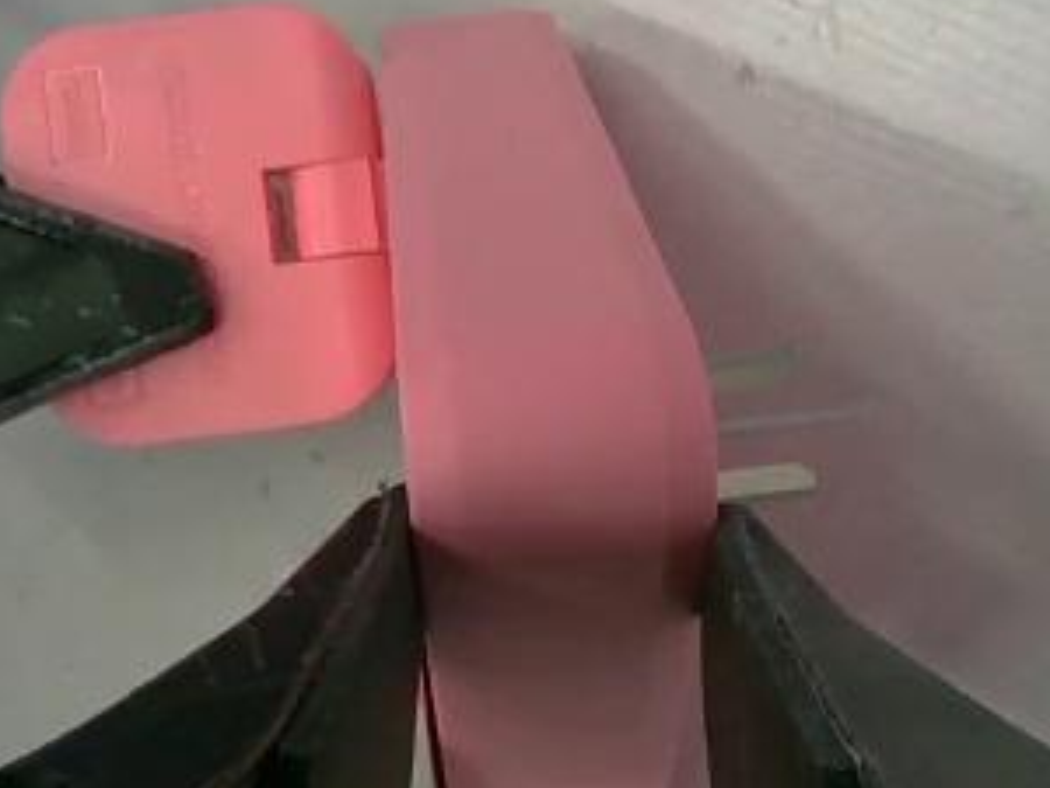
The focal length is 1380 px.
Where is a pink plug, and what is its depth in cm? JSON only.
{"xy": [183, 229], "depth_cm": 20.9}
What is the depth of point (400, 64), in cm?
20.5
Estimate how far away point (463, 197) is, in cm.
16.5
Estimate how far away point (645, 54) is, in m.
0.24
